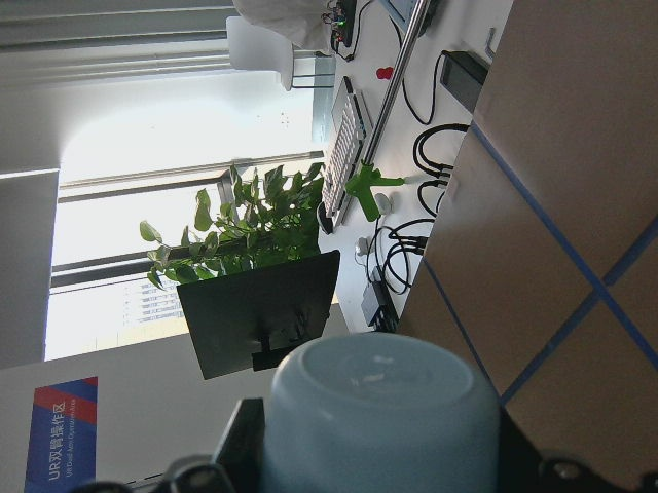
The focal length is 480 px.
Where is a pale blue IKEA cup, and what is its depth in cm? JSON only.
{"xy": [380, 413], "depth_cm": 10.3}
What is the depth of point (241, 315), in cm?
100.1
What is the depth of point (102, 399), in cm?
234.1
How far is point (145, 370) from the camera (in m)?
2.450
